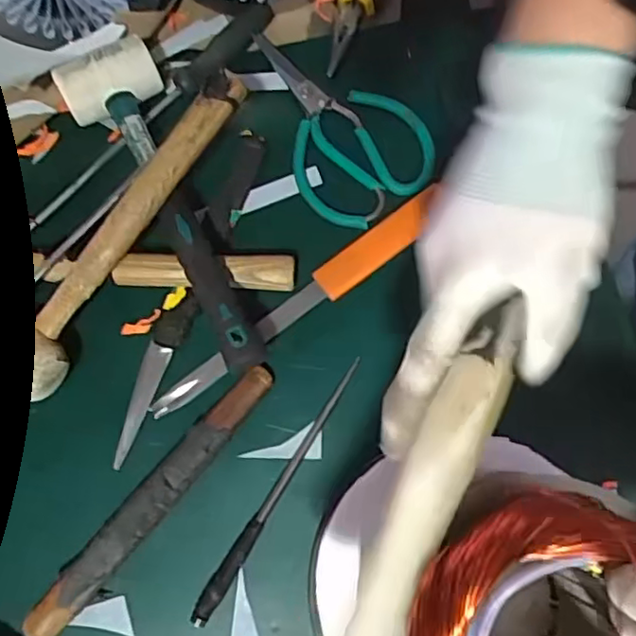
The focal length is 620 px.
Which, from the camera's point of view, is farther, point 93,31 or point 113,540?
point 93,31

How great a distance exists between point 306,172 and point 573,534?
1.109 ft

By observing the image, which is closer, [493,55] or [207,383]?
[493,55]

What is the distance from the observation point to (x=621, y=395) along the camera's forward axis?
46.1 cm

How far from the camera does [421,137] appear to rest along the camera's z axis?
493 millimetres

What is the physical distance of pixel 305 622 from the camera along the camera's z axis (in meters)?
0.427

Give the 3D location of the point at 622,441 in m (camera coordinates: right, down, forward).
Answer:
(0.222, 0.090, 0.454)

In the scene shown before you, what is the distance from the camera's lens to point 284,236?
1.593ft

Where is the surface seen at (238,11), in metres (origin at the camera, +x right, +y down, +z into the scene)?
(-0.068, -0.262, 0.532)

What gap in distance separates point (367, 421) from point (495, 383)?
193mm

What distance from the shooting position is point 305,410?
1.478 feet

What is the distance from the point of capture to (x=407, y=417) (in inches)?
10.69

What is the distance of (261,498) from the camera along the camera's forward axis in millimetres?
440

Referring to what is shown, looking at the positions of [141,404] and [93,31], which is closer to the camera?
[141,404]

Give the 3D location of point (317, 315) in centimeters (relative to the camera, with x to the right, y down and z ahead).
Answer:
(0.0, -0.2, 46.4)

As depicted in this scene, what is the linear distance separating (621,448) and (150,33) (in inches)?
19.78

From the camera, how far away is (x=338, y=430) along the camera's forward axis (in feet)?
1.477

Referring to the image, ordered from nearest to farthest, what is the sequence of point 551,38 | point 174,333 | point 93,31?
point 551,38, point 174,333, point 93,31

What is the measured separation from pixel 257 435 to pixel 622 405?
0.269 metres

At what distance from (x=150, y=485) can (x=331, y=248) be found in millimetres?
216

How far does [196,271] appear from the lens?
42.4cm

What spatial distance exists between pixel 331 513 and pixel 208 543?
89mm

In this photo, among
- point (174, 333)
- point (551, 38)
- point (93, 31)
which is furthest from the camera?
point (93, 31)
